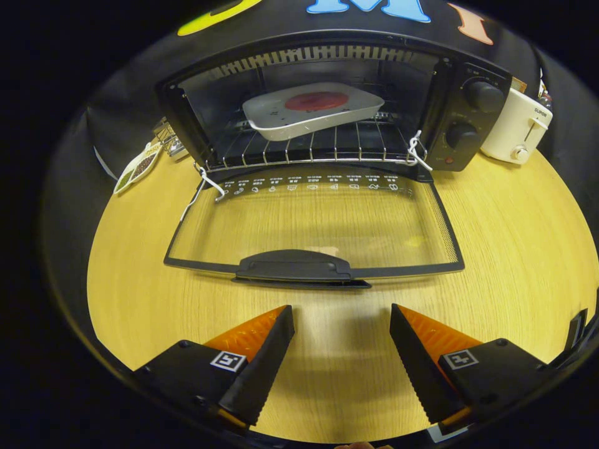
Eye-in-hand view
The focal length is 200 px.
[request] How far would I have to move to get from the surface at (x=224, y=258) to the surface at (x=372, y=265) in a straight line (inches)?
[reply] Approximately 5.7 in.
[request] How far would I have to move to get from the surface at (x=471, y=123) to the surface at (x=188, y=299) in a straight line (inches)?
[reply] Approximately 13.8 in.
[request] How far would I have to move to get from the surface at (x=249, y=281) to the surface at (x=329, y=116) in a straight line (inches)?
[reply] Approximately 8.0 in.
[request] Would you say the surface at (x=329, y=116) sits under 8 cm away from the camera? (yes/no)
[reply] No.
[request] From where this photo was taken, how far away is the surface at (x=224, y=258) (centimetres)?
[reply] Approximately 19.3 cm.
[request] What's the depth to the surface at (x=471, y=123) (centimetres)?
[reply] Approximately 11.4 cm.
